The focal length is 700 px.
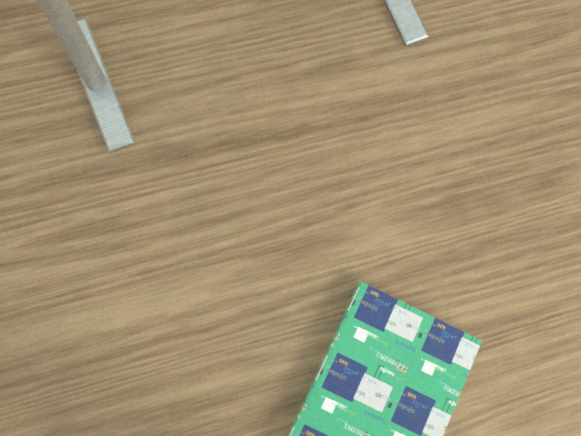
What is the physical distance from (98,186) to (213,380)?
0.247 meters

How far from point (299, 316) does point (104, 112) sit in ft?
1.030

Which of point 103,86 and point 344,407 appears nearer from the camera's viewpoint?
point 344,407

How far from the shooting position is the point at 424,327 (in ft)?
2.477

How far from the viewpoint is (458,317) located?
30.73 inches

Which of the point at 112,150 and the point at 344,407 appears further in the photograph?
the point at 112,150

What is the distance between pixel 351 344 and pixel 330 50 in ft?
1.142

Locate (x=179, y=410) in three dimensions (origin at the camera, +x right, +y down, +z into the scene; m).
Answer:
(-0.116, 0.202, 0.744)

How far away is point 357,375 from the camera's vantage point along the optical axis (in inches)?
29.16

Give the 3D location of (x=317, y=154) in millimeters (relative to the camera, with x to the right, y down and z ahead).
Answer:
(32, -73, 811)

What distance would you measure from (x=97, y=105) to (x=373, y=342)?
0.401 meters

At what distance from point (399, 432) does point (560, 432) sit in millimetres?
187

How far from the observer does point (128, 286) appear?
76.8 cm

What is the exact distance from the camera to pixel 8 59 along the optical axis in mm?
814

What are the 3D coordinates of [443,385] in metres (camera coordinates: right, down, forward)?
(0.164, 0.179, 0.743)

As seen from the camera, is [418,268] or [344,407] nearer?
[344,407]

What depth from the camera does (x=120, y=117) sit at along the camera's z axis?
794mm

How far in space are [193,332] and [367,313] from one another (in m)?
0.189

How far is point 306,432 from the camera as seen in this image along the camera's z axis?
726 mm

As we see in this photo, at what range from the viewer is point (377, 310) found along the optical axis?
756mm

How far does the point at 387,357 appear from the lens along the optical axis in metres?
0.746
